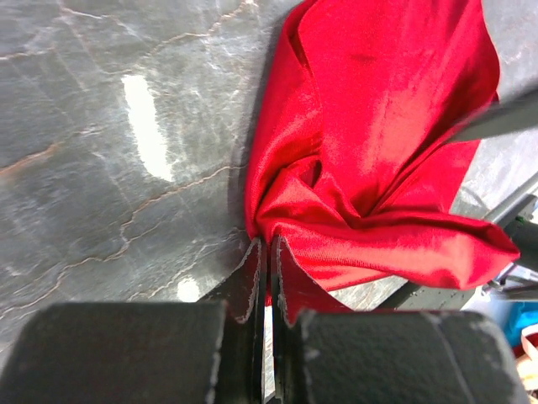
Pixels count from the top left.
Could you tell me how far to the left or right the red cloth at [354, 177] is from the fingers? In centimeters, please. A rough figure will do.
right 5 cm
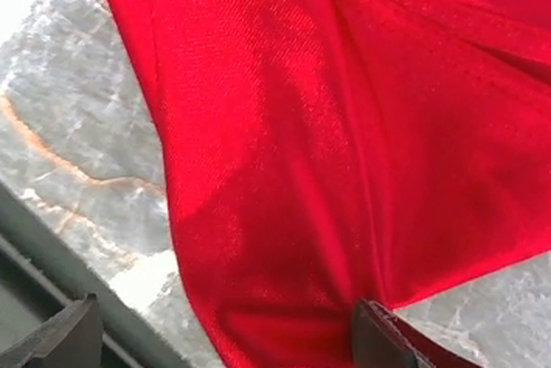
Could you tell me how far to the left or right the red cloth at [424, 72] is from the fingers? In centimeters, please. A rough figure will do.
right 6 cm
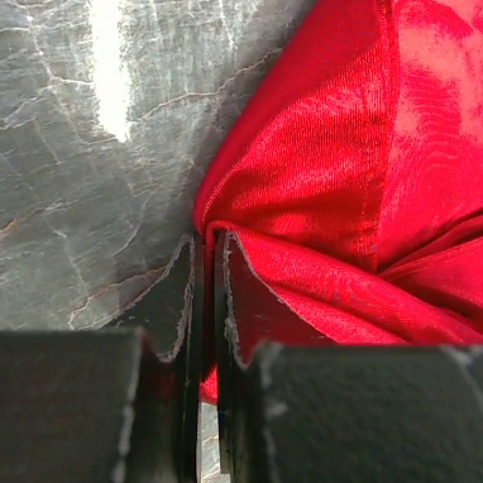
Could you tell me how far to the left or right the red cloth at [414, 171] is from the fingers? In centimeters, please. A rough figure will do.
right 8 cm
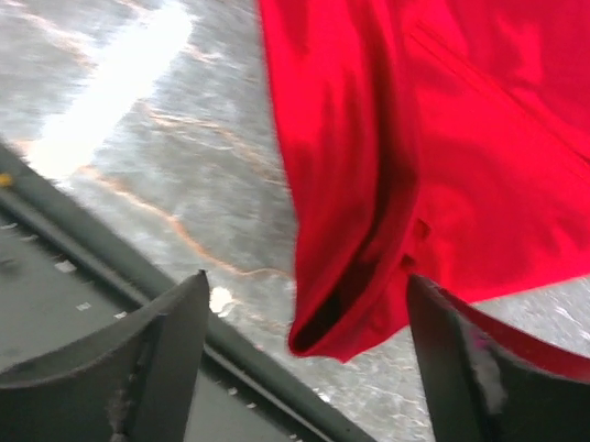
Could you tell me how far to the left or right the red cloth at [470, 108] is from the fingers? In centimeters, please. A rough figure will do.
right 7 cm
